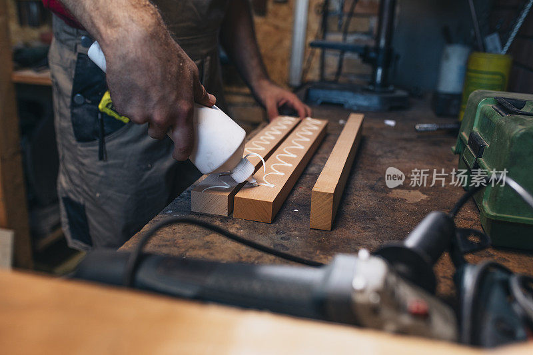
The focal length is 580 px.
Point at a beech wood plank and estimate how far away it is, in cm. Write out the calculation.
Pixel: (335, 174)
Edge pixels: (315, 228), (358, 114)
Size in the image = √((358 − 315)² + (228 − 114)²) = 122 px
Physical size ≈ 15.4 cm
Depth = focal length × physical size / size in the image = 580 × 15.4 / 122 = 73.2 cm
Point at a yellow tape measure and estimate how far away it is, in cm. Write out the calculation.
Pixel: (110, 108)
Edge pixels: (102, 96), (124, 122)
Size in the image = √((124 − 102)² + (122 − 96)²) = 34 px
Physical size ≈ 5.5 cm
Depth = focal length × physical size / size in the image = 580 × 5.5 / 34 = 93.8 cm
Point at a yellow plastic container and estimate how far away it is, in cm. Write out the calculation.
Pixel: (485, 74)
Edge pixels: (459, 112), (508, 54)
Size in the image = √((508 − 459)² + (112 − 54)²) = 76 px
Physical size ≈ 14.2 cm
Depth = focal length × physical size / size in the image = 580 × 14.2 / 76 = 108.4 cm
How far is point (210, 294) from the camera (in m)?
0.486
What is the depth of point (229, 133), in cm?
70.1
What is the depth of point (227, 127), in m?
0.705
